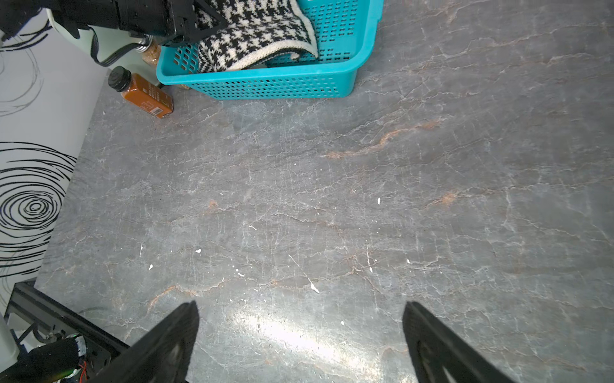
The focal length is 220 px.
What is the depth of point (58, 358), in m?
0.38
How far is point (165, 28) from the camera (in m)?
0.31
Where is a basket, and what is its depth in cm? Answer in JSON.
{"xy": [344, 20], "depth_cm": 38.9}
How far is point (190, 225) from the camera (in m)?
0.41
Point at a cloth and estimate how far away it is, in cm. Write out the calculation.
Position in the image: (269, 29)
Edges: (210, 36), (315, 36)
Size in pixels = 315 − 210 = 105 px
Real size ≈ 17.7 cm
Distance = focal length × real size / size in pixels = 220 × 17.7 / 105 = 37.1 cm
